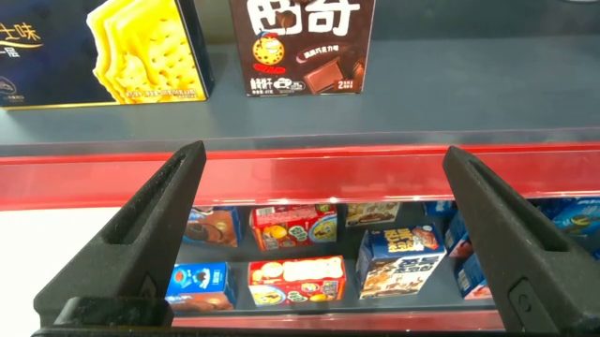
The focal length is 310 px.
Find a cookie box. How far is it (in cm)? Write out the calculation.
Position in the image: (300, 42)
Opposite edges: (238, 48), (368, 48)
Span in the image = 368 - 238 = 130 px
Real span ≈ 8.8 cm
Depth = focal length × real span / span in the image = 310 × 8.8 / 130 = 21.0 cm
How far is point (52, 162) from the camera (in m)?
0.212
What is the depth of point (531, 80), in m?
0.246
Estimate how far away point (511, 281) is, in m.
0.084
